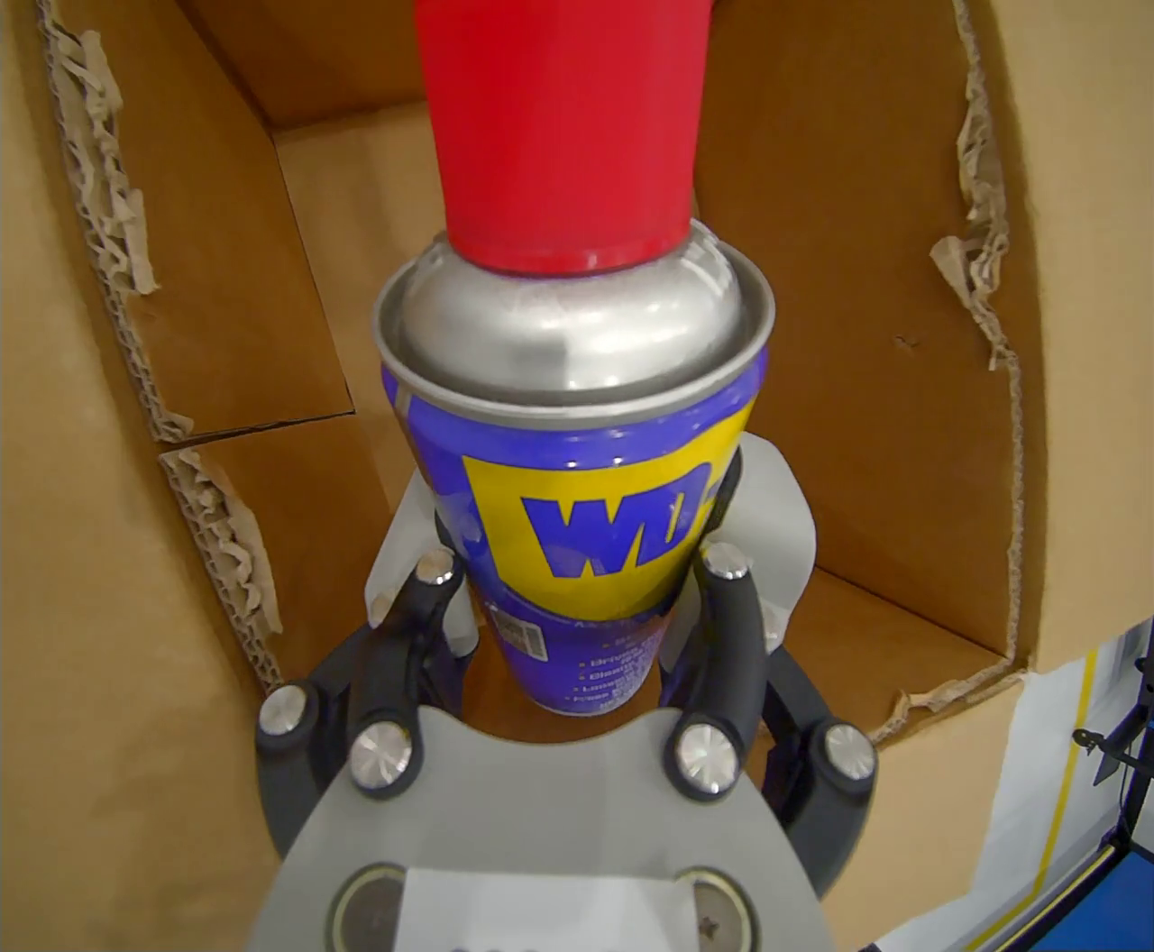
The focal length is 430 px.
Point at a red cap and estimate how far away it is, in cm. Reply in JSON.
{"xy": [563, 110], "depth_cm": 4.4}
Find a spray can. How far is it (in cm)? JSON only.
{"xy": [574, 345], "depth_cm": 5.6}
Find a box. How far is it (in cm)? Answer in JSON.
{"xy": [935, 193], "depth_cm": 12.5}
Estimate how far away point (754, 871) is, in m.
0.046
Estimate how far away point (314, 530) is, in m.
0.138
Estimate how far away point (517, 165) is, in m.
0.048
